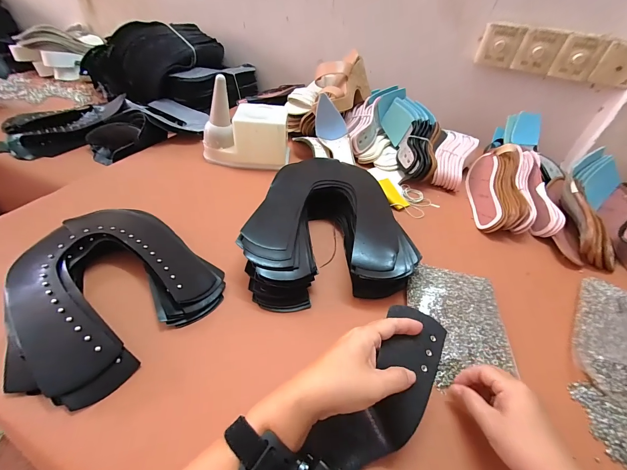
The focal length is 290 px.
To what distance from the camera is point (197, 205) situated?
2.105ft

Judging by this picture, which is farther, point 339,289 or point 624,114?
point 624,114

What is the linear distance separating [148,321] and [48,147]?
67.5 centimetres

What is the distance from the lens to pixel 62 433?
290 millimetres

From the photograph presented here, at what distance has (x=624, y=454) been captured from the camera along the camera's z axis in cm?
30.9

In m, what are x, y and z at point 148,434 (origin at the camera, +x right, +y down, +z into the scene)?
(-0.175, 0.212, 0.305)

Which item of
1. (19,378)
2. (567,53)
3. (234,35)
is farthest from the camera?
(234,35)

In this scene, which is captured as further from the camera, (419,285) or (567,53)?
(567,53)

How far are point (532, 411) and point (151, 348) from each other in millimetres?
410

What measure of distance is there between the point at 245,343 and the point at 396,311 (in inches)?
8.12

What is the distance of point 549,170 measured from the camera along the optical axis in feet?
2.093

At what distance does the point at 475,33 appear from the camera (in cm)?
72.9

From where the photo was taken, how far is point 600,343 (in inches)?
15.43

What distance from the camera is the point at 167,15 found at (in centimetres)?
100.2

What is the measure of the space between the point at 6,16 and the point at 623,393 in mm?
2256

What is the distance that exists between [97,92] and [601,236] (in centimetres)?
146.9

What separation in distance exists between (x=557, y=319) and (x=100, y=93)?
55.90 inches

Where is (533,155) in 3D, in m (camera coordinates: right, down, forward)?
(0.480, -0.173, 0.629)

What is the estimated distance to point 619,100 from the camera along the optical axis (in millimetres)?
655

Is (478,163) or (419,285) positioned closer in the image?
(419,285)

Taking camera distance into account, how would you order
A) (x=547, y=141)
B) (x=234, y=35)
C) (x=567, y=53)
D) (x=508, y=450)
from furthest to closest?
(x=234, y=35)
(x=547, y=141)
(x=567, y=53)
(x=508, y=450)

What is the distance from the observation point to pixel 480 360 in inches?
14.38

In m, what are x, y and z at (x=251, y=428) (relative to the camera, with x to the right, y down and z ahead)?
(-0.050, 0.157, 0.233)
